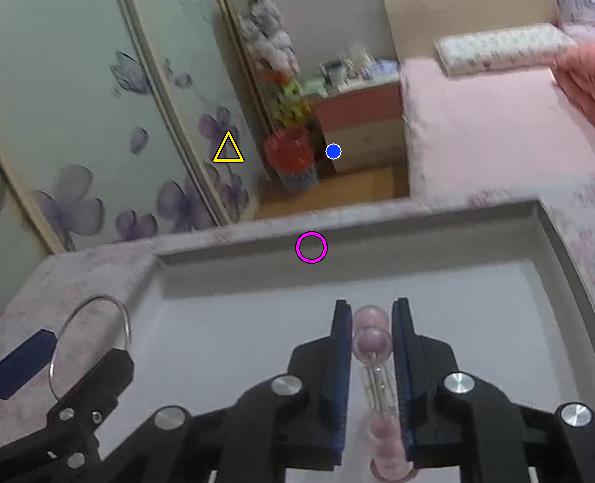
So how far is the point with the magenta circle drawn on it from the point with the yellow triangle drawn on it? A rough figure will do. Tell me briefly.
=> approx 1.7 metres
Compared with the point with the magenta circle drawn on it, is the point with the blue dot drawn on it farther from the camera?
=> Yes.
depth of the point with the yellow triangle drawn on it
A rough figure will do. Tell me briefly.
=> Depth: 1.9 metres.
